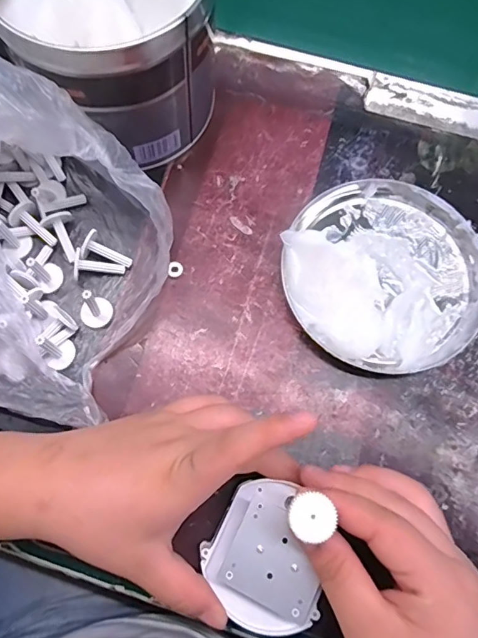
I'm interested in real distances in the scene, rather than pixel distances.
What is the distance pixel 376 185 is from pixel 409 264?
0.192 feet

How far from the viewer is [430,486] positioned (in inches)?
10.74

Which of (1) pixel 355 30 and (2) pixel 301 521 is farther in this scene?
(1) pixel 355 30

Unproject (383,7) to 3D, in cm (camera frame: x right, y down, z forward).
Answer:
(23.9, -52.3, 79.2)

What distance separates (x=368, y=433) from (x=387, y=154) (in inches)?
7.77

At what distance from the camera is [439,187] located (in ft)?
1.09

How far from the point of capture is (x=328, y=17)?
81.9 centimetres

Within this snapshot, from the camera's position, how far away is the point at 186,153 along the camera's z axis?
12.82 inches

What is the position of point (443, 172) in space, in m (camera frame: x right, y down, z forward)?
(0.144, -0.104, 0.337)

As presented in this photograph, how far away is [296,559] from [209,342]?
0.427 feet

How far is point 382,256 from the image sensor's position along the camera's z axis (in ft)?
1.01

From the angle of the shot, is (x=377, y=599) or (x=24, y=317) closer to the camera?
(x=377, y=599)

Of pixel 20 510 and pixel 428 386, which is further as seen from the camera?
pixel 428 386

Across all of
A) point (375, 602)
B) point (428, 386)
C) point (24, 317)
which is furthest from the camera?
point (428, 386)

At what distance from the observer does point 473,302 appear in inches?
12.02

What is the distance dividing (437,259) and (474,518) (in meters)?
0.16

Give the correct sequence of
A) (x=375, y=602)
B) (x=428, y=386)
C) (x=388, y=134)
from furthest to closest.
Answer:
(x=388, y=134) > (x=428, y=386) > (x=375, y=602)

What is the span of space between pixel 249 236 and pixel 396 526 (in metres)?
0.19

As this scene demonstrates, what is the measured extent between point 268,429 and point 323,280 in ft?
0.39

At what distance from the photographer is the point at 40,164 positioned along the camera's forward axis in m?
0.30

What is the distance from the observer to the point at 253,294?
0.30 m

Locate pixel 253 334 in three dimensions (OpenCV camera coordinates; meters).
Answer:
(0.009, 0.010, 0.292)

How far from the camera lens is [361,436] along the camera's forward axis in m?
0.28
